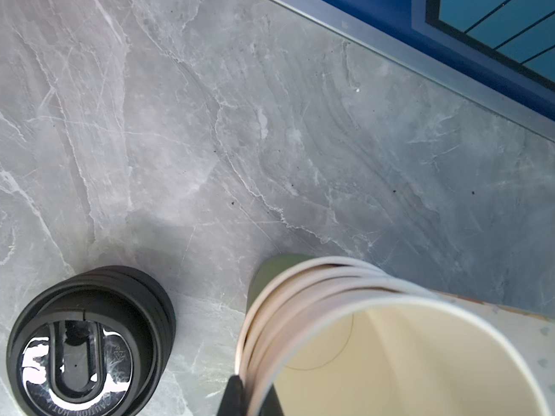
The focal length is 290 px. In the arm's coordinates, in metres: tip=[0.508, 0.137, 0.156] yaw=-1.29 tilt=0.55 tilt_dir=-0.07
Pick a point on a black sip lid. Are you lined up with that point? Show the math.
Black sip lid: pixel (94, 332)
Spot straight below the gripper: (211, 301)
Offset right in the picture ≈ -0.069 m
Offset up in the picture ≈ -0.002 m
Picture right, in the arm's axes = (cos(yaw), sin(yaw)) = (cos(-1.29), sin(-1.29)) = (0.277, -0.961)
Picture up, in the arm's axes = (-sin(yaw), cos(yaw)) = (0.961, 0.277)
Move = offset right × picture right + offset up × picture up = -0.069 × (0.277, -0.961) + (-0.002) × (0.961, 0.277) = (-0.021, 0.066) m
Goal = tip + move = (0.508, 0.137) + (-0.021, 0.066) = (0.487, 0.203) m
Length of the move = √((-0.021)² + 0.066²) = 0.069 m
Lined up (within 0.02 m)? 0.069 ≥ 0.02, so no
